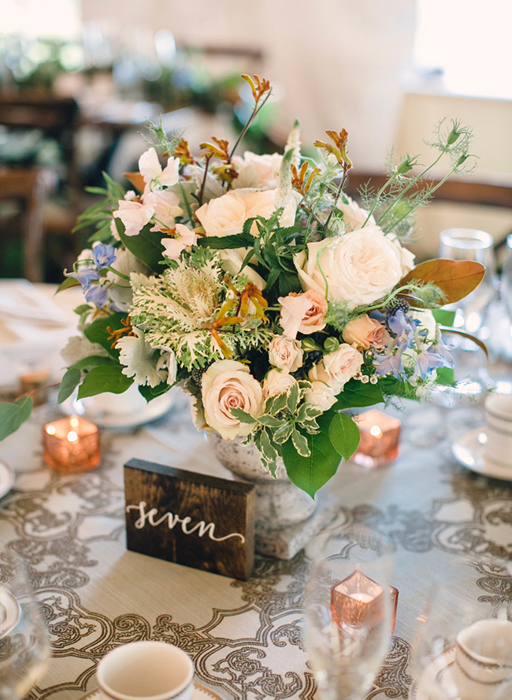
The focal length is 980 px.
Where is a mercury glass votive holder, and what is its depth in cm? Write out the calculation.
Pixel: (71, 444)
Edges: (42, 434), (100, 456)
Span in the image = sqrt((100 - 42)**2 + (456 - 434)**2) = 62 px
Physical span ~ 7.1 cm
Depth = focal length * physical span / span in the image = 980 * 7.1 / 62 = 112.2 cm
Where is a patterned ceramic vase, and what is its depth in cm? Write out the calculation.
Pixel: (268, 488)
Edges: (213, 433), (300, 522)
Span in the image = sqrt((300 - 213)**2 + (522 - 433)**2) = 124 px
Physical span ~ 12.9 cm
Depth = focal length * physical span / span in the image = 980 * 12.9 / 124 = 102.0 cm
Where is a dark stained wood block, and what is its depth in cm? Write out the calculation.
Pixel: (191, 518)
Edges: (124, 488), (254, 548)
Span in the image = sqrt((254 - 124)**2 + (548 - 488)**2) = 143 px
Physical span ~ 14.2 cm
Depth = focal length * physical span / span in the image = 980 * 14.2 / 143 = 97.3 cm
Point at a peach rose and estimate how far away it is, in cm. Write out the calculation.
Pixel: (351, 266)
Edges: (297, 270), (401, 262)
Span in the image = sqrt((401 - 297)**2 + (270 - 262)**2) = 104 px
Physical span ~ 9.3 cm
Depth = focal length * physical span / span in the image = 980 * 9.3 / 104 = 87.6 cm
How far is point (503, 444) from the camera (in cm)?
114.2
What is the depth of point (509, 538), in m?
1.038
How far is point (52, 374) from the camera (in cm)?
128.7
